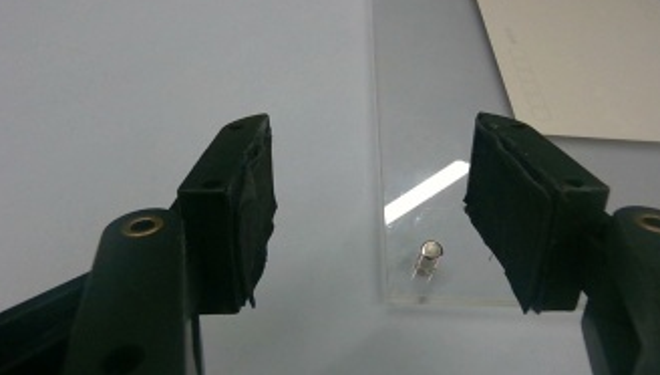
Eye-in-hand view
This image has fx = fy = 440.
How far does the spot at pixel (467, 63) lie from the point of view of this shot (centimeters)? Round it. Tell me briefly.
The z-distance from the camera to the spot at pixel (467, 63) is 25 centimeters.
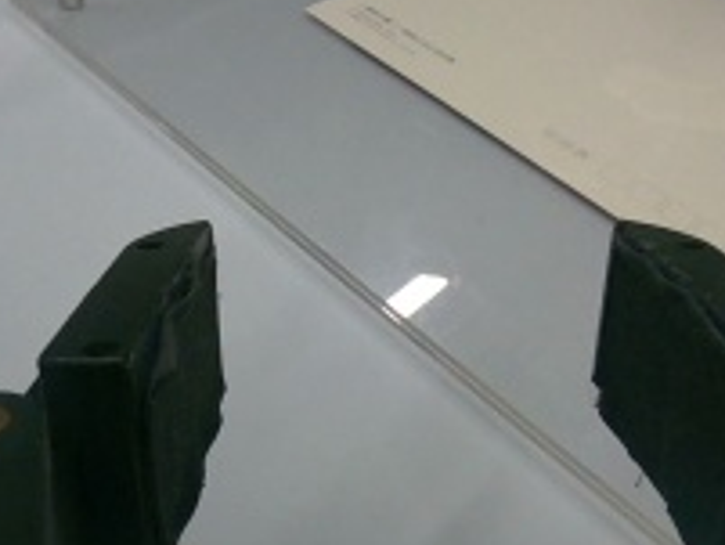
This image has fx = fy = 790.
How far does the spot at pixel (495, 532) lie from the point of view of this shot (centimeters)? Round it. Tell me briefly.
The z-distance from the camera to the spot at pixel (495, 532) is 15 centimeters.
